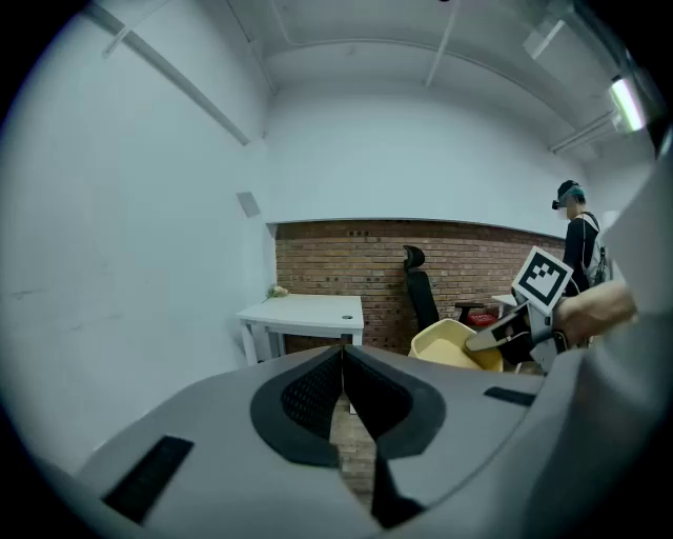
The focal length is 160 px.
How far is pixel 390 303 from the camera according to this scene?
1.39 m

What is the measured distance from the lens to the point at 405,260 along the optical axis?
1230 mm

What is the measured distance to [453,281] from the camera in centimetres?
130.9

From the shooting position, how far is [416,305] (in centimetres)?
96.8

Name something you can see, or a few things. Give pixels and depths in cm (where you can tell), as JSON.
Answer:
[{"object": "container", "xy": [449, 344], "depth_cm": 23.6}, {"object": "person", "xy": [579, 247]}]

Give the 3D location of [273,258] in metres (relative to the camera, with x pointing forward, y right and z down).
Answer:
(1.458, -0.622, -0.102)

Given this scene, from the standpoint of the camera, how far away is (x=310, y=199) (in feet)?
4.09

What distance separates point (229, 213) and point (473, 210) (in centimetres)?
203.7

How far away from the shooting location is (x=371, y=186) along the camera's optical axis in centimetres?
119.1

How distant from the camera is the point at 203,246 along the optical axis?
32.97 inches

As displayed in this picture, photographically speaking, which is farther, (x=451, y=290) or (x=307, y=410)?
(x=451, y=290)

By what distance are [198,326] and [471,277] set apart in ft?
7.38

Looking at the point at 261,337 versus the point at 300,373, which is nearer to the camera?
the point at 300,373

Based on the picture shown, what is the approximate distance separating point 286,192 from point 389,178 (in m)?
0.88

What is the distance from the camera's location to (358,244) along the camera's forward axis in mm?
1390

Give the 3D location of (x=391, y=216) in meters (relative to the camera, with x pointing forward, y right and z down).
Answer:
(1.197, 0.421, -0.421)

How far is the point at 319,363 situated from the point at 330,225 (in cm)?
139.8

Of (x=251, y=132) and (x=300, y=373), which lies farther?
(x=251, y=132)
